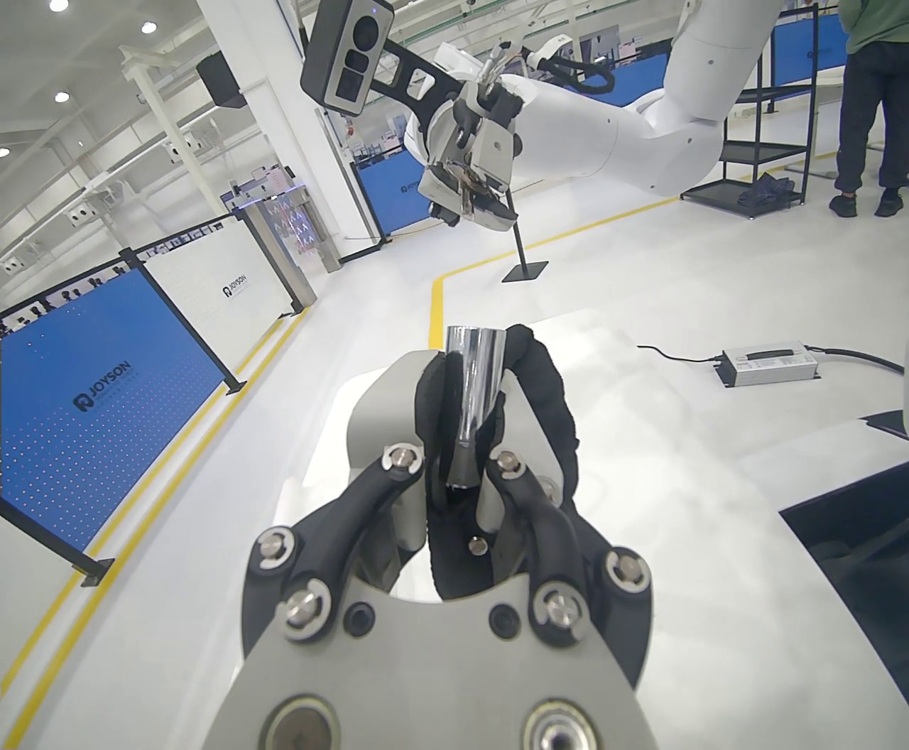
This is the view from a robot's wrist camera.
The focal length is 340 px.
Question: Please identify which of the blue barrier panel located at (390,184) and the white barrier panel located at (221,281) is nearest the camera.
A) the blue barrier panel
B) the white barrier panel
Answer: B

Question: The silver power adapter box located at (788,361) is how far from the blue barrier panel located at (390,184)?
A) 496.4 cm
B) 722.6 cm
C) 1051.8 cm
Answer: A

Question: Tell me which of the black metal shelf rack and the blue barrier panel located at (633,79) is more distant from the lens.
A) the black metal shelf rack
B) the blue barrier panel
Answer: B

